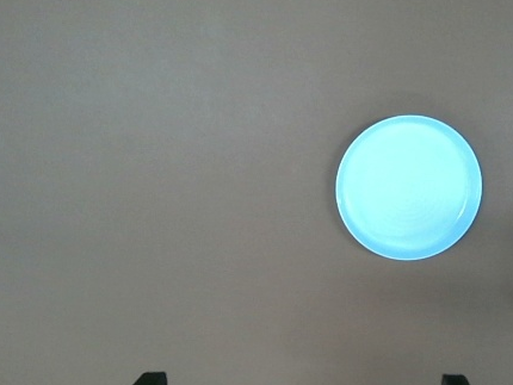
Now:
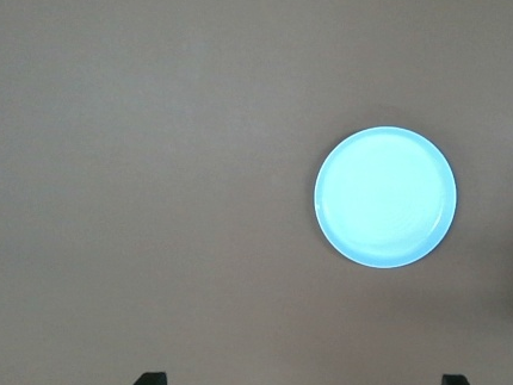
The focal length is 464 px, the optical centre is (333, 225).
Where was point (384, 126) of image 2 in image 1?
[409, 115]
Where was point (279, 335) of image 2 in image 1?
[298, 327]
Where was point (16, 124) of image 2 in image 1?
[28, 110]
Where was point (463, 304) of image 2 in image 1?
[485, 297]
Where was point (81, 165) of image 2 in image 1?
[96, 152]
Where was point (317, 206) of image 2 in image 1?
[339, 196]
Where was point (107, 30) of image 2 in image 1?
[122, 12]
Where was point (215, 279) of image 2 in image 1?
[233, 270]
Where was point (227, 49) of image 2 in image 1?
[246, 32]
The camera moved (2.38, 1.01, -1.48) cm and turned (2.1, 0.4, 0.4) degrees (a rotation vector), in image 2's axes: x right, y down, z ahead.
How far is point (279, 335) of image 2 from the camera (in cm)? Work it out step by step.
In image 1: (298, 327)
Lens distortion: small
Without the rotation = (298, 327) rotated by (-2.1, -0.4, -0.4) degrees = (295, 345)
Parallax in x = 295 - 279 = 16 px
Pixels from centre = 295 - 333 = -38 px
Depth = (focal length * move right - pixels from centre * move ahead) / parallax = (464 * 2.38 - (-38) * (-1.48)) / 16 = (1104.32 - 56.24) / 16 = 1048.08 / 16 = 65.5 cm
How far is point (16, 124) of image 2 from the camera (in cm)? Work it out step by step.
In image 1: (28, 110)
Lens distortion: small
Without the rotation = (28, 110) rotated by (-2.1, -0.4, -0.4) degrees = (25, 130)
Parallax in x = 25 - 16 = 9 px, too small to triangulate
Depth: about 62.0 cm
